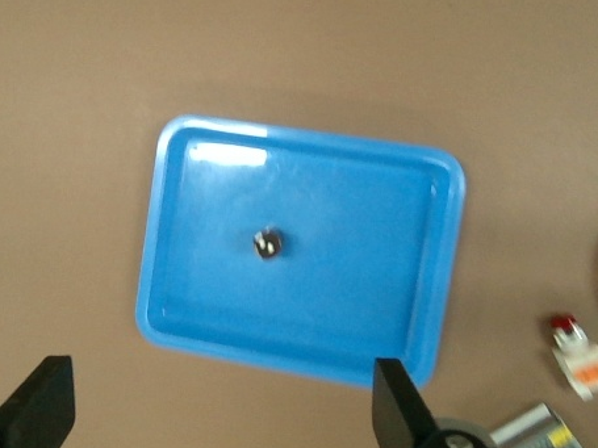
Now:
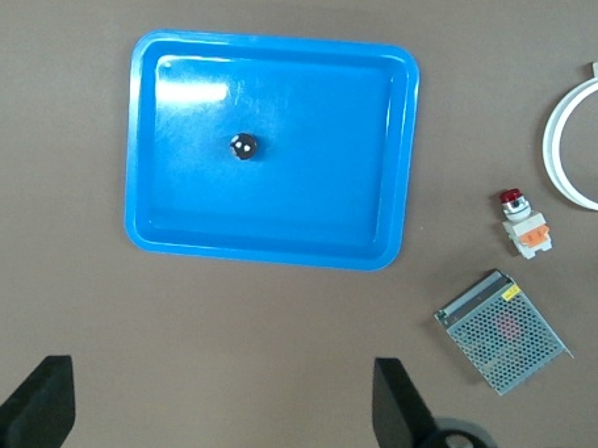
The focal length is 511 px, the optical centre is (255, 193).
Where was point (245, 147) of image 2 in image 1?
[268, 247]
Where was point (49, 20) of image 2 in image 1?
[80, 95]
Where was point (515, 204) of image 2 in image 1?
[569, 332]
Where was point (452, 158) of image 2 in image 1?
[498, 273]
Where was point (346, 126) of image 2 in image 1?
[381, 229]
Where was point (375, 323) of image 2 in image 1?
hidden
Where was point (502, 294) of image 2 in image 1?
[549, 436]
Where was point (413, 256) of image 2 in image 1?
[447, 379]
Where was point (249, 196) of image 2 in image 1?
[270, 295]
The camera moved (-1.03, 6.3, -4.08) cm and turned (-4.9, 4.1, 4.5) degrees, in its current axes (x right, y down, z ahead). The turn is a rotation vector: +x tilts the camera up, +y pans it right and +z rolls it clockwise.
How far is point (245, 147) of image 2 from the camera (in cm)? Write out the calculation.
In image 1: (268, 247)
Lens distortion: small
With the camera's turn undone = (268, 247) rotated by (4.9, -4.1, -4.5) degrees = (234, 203)
Shift in y = 203 - 147 = 56 px
Pixels from centre = 203 - 193 = 10 px
Depth = (focal length × move down - pixels from centre × move ahead) / shift = (511 × 6.3 - 10 × (-4.08)) / 56 = (3219.3 - (-40.8)) / 56 = 3260.1 / 56 = 58.2 cm
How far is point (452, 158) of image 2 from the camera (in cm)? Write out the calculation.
In image 1: (498, 273)
Lens distortion: small
With the camera's turn undone = (498, 273) rotated by (4.9, -4.1, -4.5) degrees = (456, 210)
Shift in y = 210 - 158 = 52 px
Pixels from centre = 210 - 193 = 17 px
Depth = (focal length × move down - pixels from centre × move ahead) / shift = (511 × 6.3 - 17 × (-4.08)) / 52 = (3219.3 - (-69.36)) / 52 = 3288.66 / 52 = 63.2 cm
